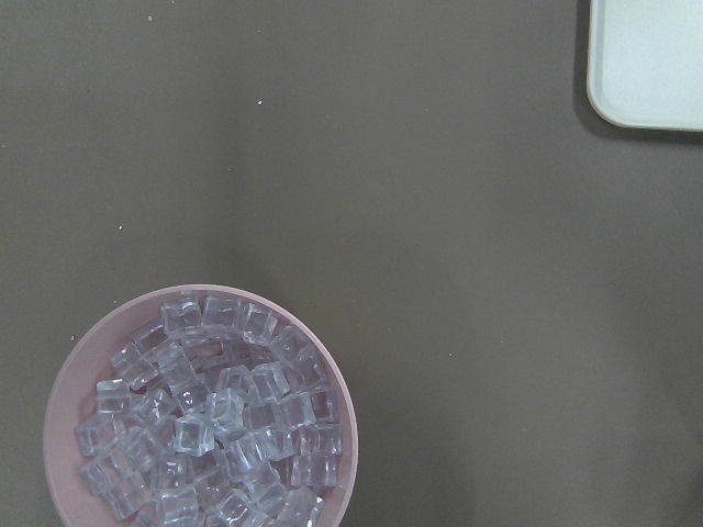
Between the surface at [103, 324] and the surface at [423, 227], how much farther out is the latter? Tell me briefly.
8.8 centimeters, approximately.
How far into the scene is the surface at [197, 280], counting from the camera? Tell me briefly.
It's roughly 41.7 centimeters from the lens.
The surface at [602, 253] to the surface at [367, 217], how far? Tell me briefly.
Roughly 18.8 centimeters in a straight line.
